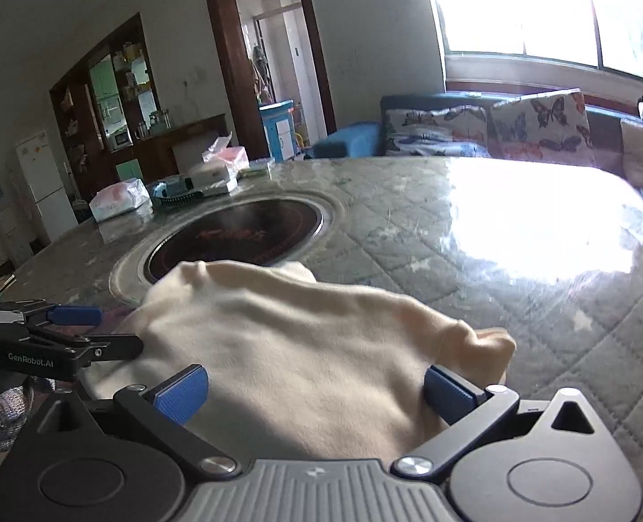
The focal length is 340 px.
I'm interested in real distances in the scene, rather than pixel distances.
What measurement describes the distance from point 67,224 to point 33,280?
155.94 inches

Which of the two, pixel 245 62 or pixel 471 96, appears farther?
pixel 245 62

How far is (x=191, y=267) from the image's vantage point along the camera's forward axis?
28.0 centimetres

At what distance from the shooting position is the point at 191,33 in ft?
7.12

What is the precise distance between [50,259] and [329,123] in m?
2.04

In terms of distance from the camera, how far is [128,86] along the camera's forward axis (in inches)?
108.59

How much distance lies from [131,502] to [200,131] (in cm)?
274.6

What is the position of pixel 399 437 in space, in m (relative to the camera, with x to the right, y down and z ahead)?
(0.032, 0.072, 0.121)

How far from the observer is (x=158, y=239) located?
46.2 cm

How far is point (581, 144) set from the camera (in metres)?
1.35

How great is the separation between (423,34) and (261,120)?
1.51 m

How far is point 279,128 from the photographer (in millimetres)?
3381

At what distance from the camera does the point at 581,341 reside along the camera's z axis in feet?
0.54

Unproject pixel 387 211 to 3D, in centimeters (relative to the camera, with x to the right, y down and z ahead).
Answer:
(7.6, -5.8, 38.3)

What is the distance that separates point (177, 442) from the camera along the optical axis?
0.06m

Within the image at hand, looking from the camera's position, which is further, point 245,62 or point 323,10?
point 245,62

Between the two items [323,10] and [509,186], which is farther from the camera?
[323,10]

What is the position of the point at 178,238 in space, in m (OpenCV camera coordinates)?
(-0.201, -0.034, 0.444)

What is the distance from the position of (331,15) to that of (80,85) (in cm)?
343.5

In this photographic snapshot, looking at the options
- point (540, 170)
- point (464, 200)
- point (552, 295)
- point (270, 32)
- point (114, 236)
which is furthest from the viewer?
point (270, 32)

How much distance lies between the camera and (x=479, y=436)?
2.37 inches

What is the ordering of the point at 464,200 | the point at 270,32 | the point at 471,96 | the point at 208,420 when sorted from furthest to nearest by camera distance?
the point at 270,32
the point at 471,96
the point at 464,200
the point at 208,420

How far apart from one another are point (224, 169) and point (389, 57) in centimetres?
177.7
